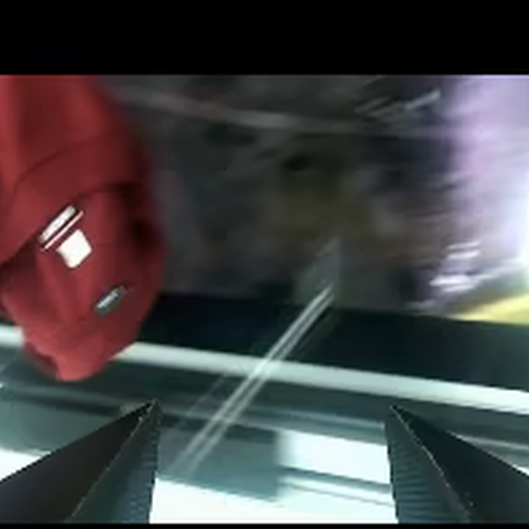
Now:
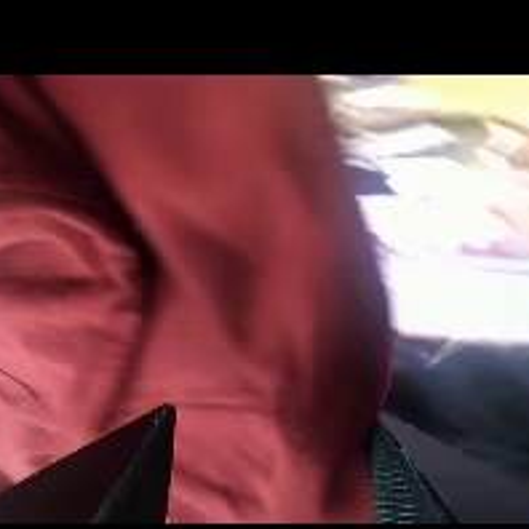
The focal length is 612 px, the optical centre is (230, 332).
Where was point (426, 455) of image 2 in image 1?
on the gripper
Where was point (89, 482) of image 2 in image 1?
on the gripper
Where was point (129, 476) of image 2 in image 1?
on the gripper
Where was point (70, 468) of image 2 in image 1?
on the gripper
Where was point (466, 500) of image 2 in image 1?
on the gripper
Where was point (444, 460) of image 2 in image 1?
on the gripper
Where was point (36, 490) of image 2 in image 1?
on the gripper
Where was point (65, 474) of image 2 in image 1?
on the gripper
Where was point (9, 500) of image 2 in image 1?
on the gripper
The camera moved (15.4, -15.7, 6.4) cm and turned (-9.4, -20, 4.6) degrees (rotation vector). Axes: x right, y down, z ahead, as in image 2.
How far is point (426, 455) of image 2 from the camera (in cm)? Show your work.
Same point in image 1: it moves with the camera, so can't triangulate
Depth by eye ≈ 13.3 cm
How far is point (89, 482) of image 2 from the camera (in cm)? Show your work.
Same point in image 1: it moves with the camera, so can't triangulate
Depth by eye ≈ 11.7 cm
